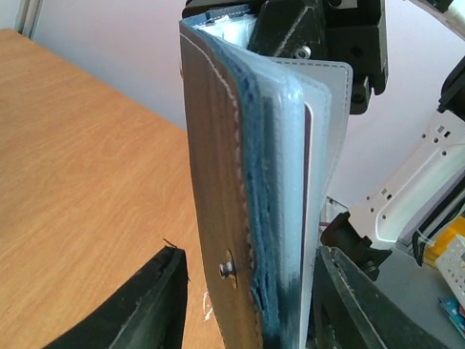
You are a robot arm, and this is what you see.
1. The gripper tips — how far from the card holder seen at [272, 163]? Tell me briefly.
The distance separating the card holder seen at [272, 163] from the fingertips is 0.040 m.
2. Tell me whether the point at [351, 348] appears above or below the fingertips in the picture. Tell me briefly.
The point at [351, 348] appears below the fingertips in the picture.
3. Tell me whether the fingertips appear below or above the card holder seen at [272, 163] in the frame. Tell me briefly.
The fingertips appear below the card holder seen at [272, 163] in the frame.
